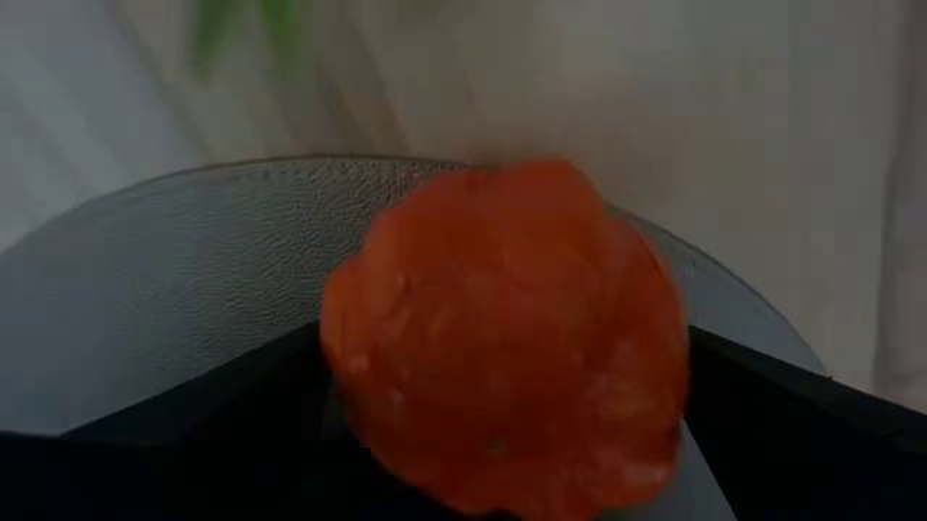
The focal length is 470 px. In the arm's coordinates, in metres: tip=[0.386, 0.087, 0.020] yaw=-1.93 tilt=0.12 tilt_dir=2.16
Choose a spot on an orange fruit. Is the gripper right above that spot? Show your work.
Orange fruit: at (498, 333)
Where the gripper would land: (510, 347)
Error right in the image ≈ -0.003 m
Error up in the image ≈ 0.021 m
Image right, in the arm's axes = (cos(yaw), sin(yaw)) = (cos(-1.93), sin(-1.93)) = (-0.352, -0.936)
Image up, in the arm's axes = (-sin(yaw), cos(yaw)) = (0.936, -0.352)
Move = error right × image right + error up × image up = -0.003 × (-0.352, -0.936) + 0.021 × (0.936, -0.352) = (0.021, -0.005) m
Target = tip + move = (0.386, 0.087) + (0.021, -0.005) = (0.407, 0.082) m
Length of the move = √(0.021² + (-0.005)²) = 0.022 m
Lined up (within 0.02 m)? 0.022 ≥ 0.02, so no
